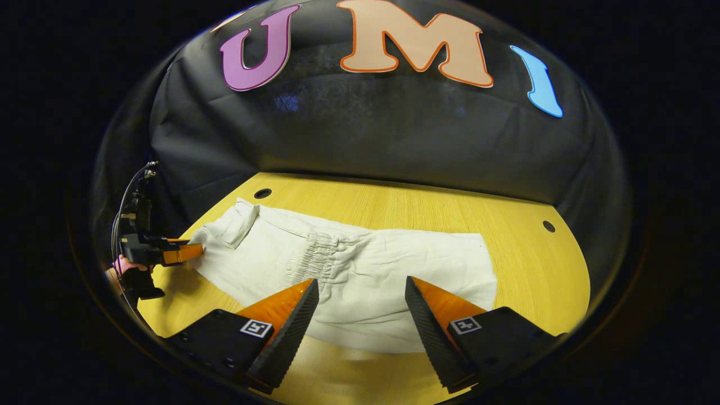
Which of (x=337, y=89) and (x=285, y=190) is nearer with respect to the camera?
(x=337, y=89)

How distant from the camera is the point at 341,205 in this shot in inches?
18.29

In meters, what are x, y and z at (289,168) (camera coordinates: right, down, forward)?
(-0.250, -0.153, 0.581)

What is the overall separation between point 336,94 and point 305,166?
0.941 ft

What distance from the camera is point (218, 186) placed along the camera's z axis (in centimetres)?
65.8

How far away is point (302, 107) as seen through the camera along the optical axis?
39.3 cm

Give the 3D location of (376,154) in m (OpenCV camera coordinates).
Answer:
(0.043, -0.164, 0.475)

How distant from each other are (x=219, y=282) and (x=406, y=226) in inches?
16.66

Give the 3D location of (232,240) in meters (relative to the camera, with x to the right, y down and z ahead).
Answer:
(-0.279, 0.082, 0.311)

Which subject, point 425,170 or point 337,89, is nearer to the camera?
point 337,89

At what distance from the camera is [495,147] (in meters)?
0.36

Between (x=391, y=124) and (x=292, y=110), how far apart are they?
27.5 cm

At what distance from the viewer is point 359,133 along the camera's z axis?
0.43 m

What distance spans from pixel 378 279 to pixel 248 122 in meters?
0.62

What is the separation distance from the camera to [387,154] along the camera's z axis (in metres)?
0.47

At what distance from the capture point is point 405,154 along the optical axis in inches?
17.95

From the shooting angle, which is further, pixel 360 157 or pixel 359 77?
pixel 360 157

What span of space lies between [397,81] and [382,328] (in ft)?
1.72

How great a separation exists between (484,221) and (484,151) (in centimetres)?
21.1

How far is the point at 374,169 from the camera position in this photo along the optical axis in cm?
51.8

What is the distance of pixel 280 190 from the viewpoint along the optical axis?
0.54 metres
